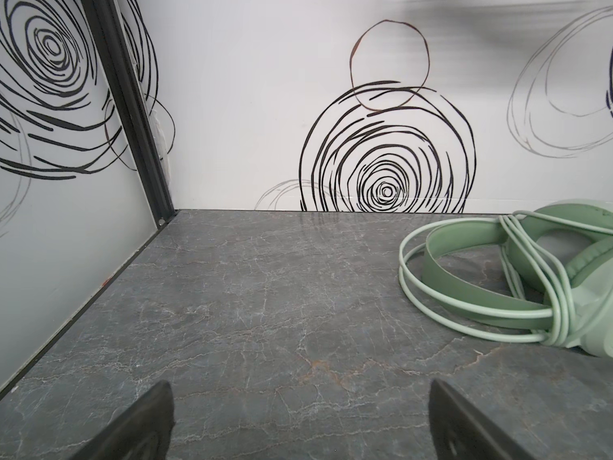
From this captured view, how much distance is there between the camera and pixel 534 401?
0.703 ft

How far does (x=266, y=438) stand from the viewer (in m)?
0.193

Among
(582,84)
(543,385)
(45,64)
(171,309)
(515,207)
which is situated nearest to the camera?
(543,385)

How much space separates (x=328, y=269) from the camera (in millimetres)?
352

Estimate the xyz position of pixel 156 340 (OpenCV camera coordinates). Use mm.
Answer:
(-150, 103, 265)

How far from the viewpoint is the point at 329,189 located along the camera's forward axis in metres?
0.520

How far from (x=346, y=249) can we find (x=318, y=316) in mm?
126

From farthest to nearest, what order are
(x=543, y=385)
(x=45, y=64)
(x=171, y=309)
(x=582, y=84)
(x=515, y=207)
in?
(x=515, y=207) → (x=582, y=84) → (x=45, y=64) → (x=171, y=309) → (x=543, y=385)

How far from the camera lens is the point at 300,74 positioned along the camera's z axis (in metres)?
0.442

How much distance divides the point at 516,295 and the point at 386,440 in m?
0.223

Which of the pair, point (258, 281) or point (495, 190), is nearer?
point (258, 281)

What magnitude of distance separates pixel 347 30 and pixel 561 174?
426mm

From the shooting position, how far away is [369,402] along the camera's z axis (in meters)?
0.214

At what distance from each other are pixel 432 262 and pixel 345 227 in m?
0.173

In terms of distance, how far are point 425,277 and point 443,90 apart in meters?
0.302

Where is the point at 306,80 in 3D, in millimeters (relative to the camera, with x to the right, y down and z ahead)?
(0, -226, 445)

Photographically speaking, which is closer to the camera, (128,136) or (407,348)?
(407,348)

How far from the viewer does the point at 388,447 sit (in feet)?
0.617

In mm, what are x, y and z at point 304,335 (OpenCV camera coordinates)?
(-2, 99, 268)

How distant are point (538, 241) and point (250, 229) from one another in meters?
0.374

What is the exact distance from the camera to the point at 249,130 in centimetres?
48.6

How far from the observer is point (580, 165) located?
467 millimetres

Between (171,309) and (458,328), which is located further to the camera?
(171,309)
